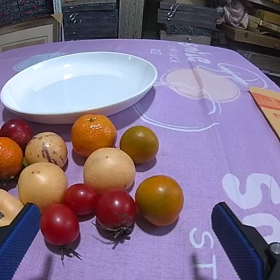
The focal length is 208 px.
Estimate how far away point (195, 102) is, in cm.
31.3
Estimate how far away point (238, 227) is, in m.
0.080
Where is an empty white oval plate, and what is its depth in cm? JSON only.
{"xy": [78, 87], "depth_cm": 34.2}
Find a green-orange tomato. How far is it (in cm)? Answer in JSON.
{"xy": [159, 200], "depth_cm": 14.3}
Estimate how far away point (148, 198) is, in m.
0.146
